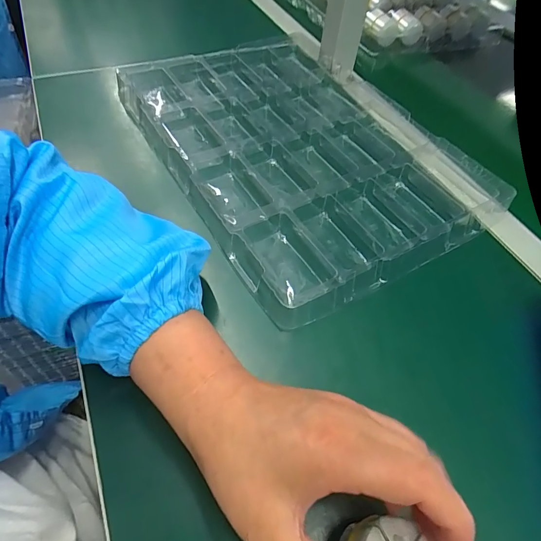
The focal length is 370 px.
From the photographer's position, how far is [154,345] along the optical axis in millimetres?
219

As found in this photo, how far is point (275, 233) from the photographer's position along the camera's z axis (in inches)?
14.05

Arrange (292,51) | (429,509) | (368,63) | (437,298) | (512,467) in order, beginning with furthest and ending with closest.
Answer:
(368,63) > (292,51) > (437,298) > (512,467) > (429,509)

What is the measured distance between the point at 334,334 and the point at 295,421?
5.32 inches

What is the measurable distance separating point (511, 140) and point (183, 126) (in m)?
1.54

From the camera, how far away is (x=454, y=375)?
0.987ft

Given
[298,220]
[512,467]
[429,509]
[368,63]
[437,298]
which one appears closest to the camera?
[429,509]

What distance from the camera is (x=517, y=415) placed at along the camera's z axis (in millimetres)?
285

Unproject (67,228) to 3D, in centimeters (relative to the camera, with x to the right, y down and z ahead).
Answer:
(-12.9, -2.6, 23.7)

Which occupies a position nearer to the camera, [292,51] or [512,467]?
[512,467]

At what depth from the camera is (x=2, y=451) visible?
0.24 metres

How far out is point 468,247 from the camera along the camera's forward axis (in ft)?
1.19

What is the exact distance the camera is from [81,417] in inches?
16.64

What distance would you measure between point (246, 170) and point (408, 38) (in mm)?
469

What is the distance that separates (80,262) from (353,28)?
51.2 centimetres

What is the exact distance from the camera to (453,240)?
1.192 feet

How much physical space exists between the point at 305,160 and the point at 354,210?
0.10 meters

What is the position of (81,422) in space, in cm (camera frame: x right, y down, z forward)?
(-21.3, 17.1, 42.0)

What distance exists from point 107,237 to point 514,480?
32.3 cm

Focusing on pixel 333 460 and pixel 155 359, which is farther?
pixel 155 359

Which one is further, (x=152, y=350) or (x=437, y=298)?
(x=437, y=298)

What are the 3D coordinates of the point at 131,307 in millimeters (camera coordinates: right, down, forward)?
(-82, 22, 218)

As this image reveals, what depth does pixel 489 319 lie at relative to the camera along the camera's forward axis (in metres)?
0.33
